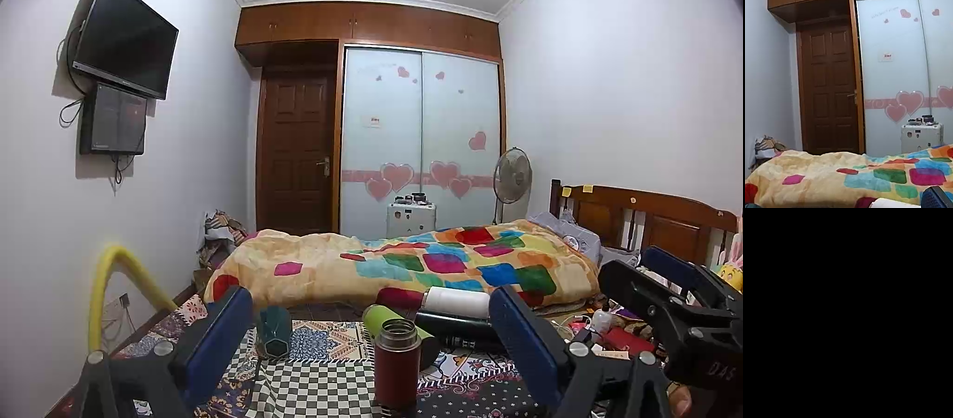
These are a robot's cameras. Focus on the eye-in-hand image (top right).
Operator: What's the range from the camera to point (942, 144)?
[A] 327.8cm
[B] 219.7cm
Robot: [B]
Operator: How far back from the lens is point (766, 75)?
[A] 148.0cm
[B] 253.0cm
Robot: [B]
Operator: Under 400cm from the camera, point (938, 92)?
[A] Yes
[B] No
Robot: [A]
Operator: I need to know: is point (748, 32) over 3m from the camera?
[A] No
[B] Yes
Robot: [A]
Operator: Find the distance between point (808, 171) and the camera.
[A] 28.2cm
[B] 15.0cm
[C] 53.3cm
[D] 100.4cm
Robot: [D]
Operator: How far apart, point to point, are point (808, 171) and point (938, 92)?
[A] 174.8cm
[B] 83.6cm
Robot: [A]
